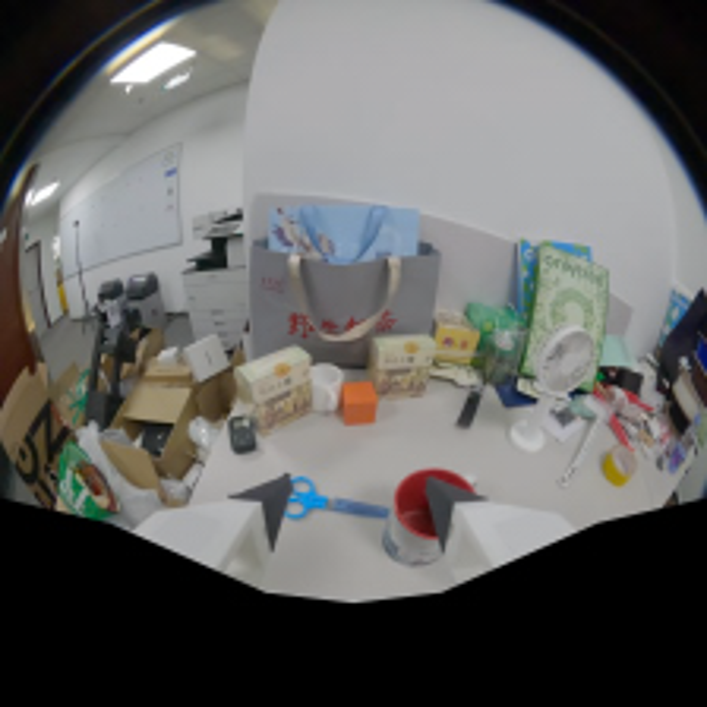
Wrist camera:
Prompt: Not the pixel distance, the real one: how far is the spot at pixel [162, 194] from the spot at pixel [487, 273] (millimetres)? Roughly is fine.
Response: 3361

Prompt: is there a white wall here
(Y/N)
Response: Y.

